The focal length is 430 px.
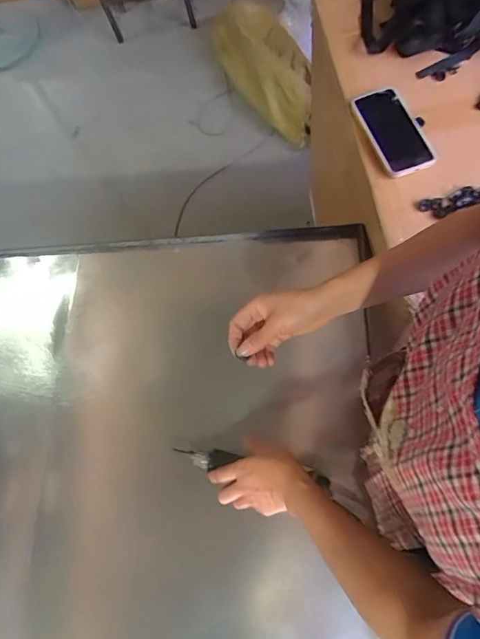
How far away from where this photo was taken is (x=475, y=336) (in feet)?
0.835

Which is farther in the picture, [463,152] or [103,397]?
[103,397]

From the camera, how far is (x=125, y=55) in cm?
206.2

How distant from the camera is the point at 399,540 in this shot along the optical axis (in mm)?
476

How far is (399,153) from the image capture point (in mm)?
686

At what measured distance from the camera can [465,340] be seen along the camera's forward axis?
26.6 cm

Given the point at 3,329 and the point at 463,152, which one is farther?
the point at 3,329

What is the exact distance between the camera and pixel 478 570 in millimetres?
231

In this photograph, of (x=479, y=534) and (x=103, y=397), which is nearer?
(x=479, y=534)

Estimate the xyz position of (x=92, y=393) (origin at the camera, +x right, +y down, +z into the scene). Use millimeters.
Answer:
(-292, 147, 859)

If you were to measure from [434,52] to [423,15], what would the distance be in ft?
0.201

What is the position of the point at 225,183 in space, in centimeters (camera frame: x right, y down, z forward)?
(-5.7, -54.3, 172.6)

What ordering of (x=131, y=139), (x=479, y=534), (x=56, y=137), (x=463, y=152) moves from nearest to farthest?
1. (x=479, y=534)
2. (x=463, y=152)
3. (x=131, y=139)
4. (x=56, y=137)

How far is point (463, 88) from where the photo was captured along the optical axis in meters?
0.731

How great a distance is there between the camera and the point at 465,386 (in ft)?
0.782

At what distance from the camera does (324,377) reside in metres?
0.931

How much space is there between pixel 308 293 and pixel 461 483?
0.286 metres

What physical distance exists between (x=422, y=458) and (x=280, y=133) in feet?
5.741

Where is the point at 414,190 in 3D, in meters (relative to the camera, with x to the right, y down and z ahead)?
(0.266, -0.197, 0.658)

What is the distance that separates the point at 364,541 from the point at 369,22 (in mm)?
871

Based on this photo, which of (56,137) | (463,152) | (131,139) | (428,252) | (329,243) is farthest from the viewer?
(56,137)

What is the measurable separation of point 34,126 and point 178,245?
1.608 metres

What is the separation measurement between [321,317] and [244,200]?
126.7 cm
